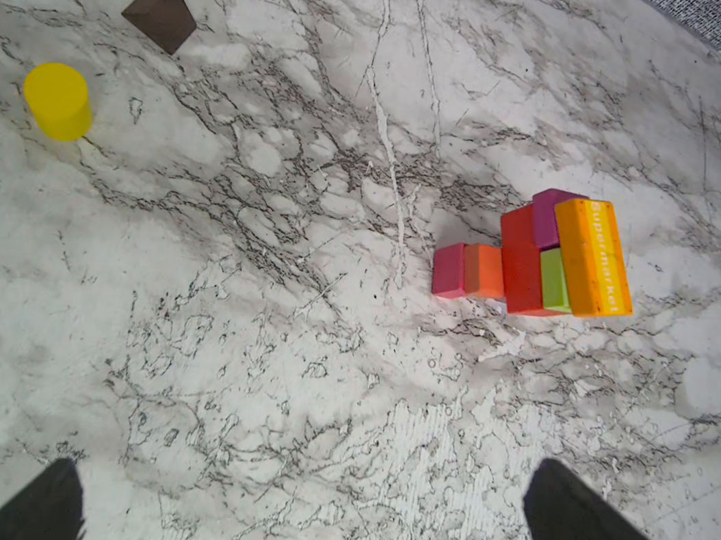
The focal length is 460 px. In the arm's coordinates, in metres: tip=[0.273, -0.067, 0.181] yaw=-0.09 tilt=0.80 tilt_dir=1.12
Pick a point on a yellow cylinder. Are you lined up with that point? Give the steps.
Yellow cylinder: at (57, 100)
Spot straight below the gripper: (189, 408)
Gap right in the image ~ -0.080 m
Gap up in the image ~ 0.146 m
Image right, in the arm's axes = (cos(yaw), sin(yaw)) = (cos(-0.09), sin(-0.09)) = (0.996, -0.090)
Image up, in the arm's axes = (-sin(yaw), cos(yaw)) = (0.090, 0.996)
Move = gap right * image right + gap up * image up = -0.080 * (0.996, -0.090) + 0.146 * (0.090, 0.996) = (-0.067, 0.153) m
Target = tip + move = (0.273, -0.067) + (-0.067, 0.153) = (0.206, 0.086) m
Length of the move = sqrt((-0.067)**2 + 0.153**2) = 0.167 m
Lined up (within 0.02 m)? 0.167 >= 0.02, so no
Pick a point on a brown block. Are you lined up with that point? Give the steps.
Brown block: at (161, 18)
Spot straight below the gripper: (189, 408)
Gap right in the image ~ -0.033 m
Gap up in the image ~ 0.216 m
Image right, in the arm's axes = (cos(yaw), sin(yaw)) = (cos(-0.09), sin(-0.09)) = (0.996, -0.090)
Image up, in the arm's axes = (-sin(yaw), cos(yaw)) = (0.090, 0.996)
Move = gap right * image right + gap up * image up = -0.033 * (0.996, -0.090) + 0.216 * (0.090, 0.996) = (-0.013, 0.218) m
Target = tip + move = (0.273, -0.067) + (-0.013, 0.218) = (0.260, 0.151) m
Length of the move = sqrt((-0.013)**2 + 0.218**2) = 0.218 m
Lined up (within 0.02 m)? 0.218 >= 0.02, so no
